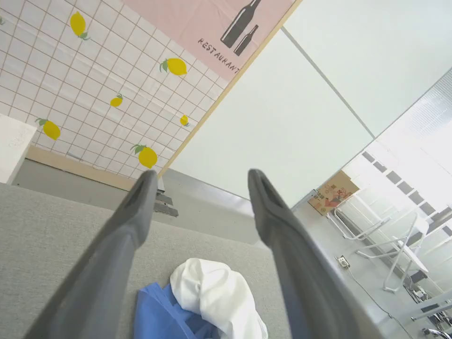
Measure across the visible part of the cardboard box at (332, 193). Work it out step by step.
True size ≈ 47.6 cm
Opposite edges: (315, 208), (350, 179)
Size in the image = √((350 − 315)² + (208 − 179)²) = 45 px
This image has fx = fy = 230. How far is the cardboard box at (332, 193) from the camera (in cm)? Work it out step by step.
Depth = focal length × true size ÷ size in the image = 230 × 47.6 ÷ 45 = 243.3 cm
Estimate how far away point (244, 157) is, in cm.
122.3
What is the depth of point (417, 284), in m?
2.41
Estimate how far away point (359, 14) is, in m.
0.88
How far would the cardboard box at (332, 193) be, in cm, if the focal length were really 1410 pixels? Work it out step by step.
Depth = focal length × true size ÷ size in the image = 1410 × 47.6 ÷ 45 = 1491.5 cm
